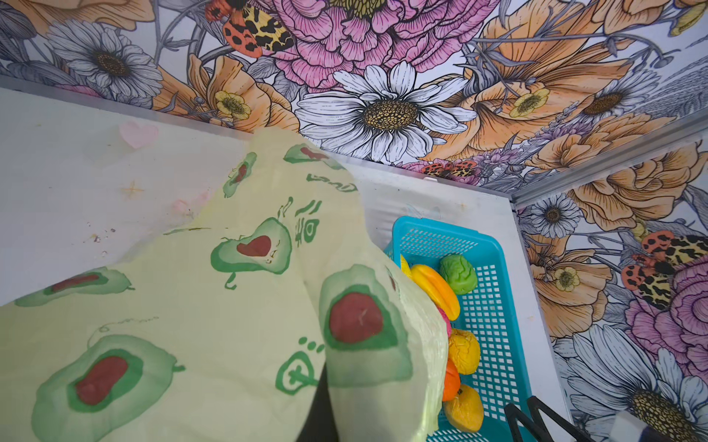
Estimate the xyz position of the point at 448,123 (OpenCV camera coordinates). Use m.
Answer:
(0.208, -0.167, 0.496)

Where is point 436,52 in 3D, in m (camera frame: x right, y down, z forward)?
(0.135, -0.220, 0.365)

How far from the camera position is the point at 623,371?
56.0cm

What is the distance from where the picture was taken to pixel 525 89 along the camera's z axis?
0.43m

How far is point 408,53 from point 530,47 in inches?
7.00

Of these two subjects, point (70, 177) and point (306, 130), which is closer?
point (70, 177)

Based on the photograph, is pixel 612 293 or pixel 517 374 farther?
pixel 612 293

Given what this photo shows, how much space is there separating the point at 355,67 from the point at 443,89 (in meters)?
0.16

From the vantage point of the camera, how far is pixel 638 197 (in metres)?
0.56

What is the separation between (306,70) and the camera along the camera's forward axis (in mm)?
387

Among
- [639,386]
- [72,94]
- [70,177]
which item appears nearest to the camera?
[70,177]

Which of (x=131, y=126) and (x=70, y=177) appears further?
(x=131, y=126)

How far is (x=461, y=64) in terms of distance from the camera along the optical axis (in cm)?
38.5

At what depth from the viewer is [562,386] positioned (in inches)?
25.77

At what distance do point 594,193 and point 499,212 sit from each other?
0.22 meters

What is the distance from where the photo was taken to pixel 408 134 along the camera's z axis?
52.7 cm

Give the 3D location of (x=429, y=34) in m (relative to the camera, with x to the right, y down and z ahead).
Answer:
(0.116, -0.230, 0.343)

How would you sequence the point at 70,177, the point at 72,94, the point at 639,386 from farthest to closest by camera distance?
the point at 639,386 → the point at 72,94 → the point at 70,177

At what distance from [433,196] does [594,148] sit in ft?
1.26

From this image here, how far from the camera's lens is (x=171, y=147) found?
42.2 centimetres

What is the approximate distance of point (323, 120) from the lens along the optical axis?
19.02 inches

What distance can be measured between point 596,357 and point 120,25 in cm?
109.7

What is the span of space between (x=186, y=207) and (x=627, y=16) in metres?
0.68
